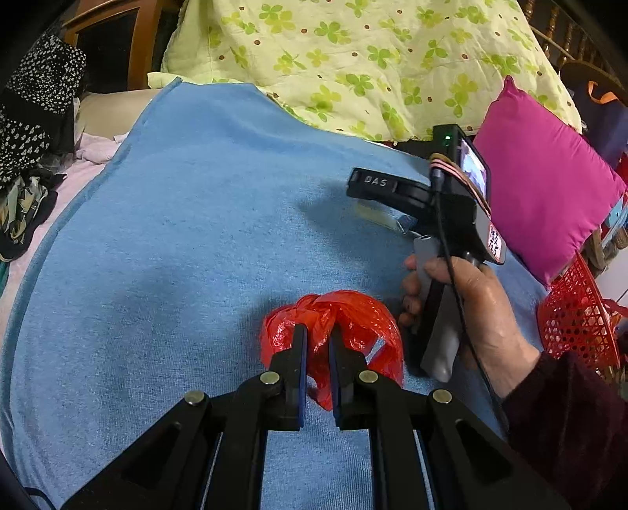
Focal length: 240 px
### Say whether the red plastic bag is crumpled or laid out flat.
The red plastic bag is crumpled.

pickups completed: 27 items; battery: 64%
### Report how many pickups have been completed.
27 items

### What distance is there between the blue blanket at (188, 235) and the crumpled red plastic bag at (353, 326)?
18.4cm

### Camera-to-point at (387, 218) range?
31.6cm

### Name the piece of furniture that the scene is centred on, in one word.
Bed

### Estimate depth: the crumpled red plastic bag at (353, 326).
11.0cm

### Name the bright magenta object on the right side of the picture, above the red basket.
It is a pillow.

